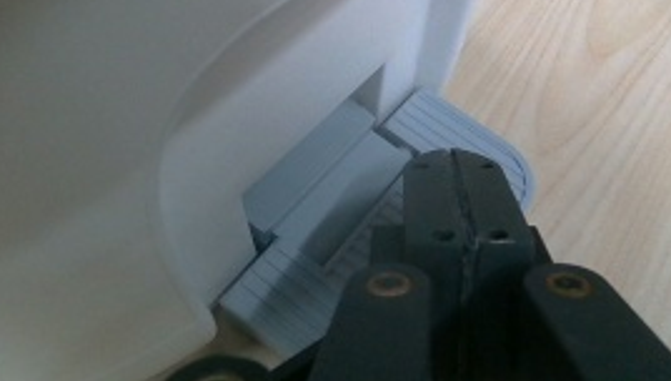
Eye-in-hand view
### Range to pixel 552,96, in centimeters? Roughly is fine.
15 cm

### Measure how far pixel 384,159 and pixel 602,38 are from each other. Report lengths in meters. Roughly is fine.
0.10 m

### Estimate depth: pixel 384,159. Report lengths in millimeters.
113 mm

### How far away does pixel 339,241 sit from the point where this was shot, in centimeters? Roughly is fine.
10 cm

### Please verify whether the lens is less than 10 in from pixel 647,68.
yes

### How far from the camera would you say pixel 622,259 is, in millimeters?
124 mm

